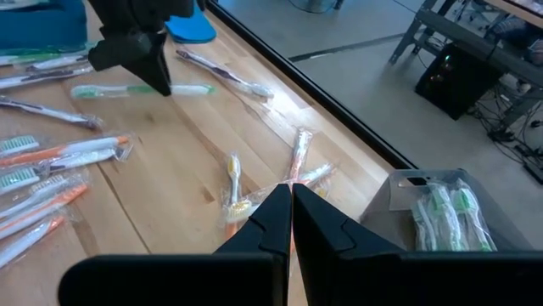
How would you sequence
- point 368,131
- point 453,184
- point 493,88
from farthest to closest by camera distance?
point 493,88 → point 368,131 → point 453,184

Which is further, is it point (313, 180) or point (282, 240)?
point (313, 180)

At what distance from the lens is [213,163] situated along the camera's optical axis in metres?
0.355

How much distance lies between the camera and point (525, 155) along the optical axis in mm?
2282

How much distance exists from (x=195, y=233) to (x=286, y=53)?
235.5 cm

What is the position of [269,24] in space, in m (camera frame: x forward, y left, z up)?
(2.754, 0.009, 1.261)

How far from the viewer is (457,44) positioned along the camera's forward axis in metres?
2.278

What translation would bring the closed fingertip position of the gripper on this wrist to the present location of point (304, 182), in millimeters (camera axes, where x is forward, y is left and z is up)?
(243, -32, -21)

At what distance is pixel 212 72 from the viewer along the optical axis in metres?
0.483

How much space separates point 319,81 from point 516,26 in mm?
1675

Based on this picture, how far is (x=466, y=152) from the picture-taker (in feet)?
7.072

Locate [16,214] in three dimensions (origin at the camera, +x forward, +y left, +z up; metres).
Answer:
(0.250, 0.232, -0.058)

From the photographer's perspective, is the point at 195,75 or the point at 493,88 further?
the point at 493,88

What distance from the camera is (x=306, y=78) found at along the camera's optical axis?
52.3 cm

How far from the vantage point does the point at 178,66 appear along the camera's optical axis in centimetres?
47.2

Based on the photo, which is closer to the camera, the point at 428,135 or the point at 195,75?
the point at 195,75

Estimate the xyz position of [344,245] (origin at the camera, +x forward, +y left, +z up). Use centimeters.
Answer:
(6.1, -1.7, -2.1)

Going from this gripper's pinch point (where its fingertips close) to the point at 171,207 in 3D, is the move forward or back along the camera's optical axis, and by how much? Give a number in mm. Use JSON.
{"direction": "forward", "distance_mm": 191}

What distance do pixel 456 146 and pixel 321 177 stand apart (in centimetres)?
228.4

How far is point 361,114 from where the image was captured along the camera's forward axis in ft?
7.021

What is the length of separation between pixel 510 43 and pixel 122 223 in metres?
3.115

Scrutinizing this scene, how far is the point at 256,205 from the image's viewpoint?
0.307 metres

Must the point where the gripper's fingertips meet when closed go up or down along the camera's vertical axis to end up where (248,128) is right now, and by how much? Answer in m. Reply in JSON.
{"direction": "up", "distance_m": 0.051}

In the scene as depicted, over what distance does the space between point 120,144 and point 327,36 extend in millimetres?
2951

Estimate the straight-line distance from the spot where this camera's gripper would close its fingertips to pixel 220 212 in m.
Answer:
0.220

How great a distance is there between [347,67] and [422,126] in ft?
2.777

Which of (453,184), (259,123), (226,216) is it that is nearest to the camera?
(226,216)
